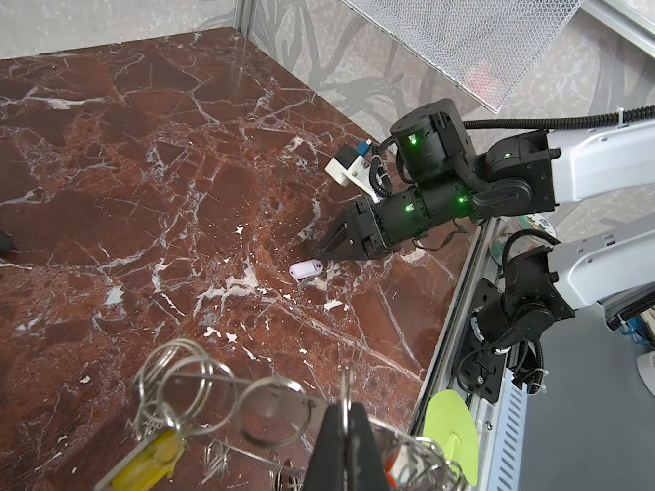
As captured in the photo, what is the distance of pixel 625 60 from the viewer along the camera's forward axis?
1.581 feet

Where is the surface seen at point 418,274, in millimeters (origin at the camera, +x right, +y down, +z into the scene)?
(150, 45, 525)

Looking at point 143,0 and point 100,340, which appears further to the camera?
point 143,0

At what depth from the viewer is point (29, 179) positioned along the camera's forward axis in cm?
38.7

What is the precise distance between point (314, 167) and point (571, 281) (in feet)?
1.356

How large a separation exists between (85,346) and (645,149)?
1.713 ft

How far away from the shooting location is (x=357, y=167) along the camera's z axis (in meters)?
0.427

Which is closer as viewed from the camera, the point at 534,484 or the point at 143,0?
the point at 534,484

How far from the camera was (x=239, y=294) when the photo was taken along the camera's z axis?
1.303 ft

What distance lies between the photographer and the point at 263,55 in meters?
0.742

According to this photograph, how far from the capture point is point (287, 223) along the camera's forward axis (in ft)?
1.598

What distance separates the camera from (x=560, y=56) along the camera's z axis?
52.2 cm

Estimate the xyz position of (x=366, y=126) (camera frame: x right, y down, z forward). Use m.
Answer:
(0.097, -0.270, 0.774)

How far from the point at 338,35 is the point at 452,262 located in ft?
1.698

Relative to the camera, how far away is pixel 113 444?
0.285 meters

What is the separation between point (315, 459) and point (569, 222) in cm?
76.7

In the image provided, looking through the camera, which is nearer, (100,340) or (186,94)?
(100,340)
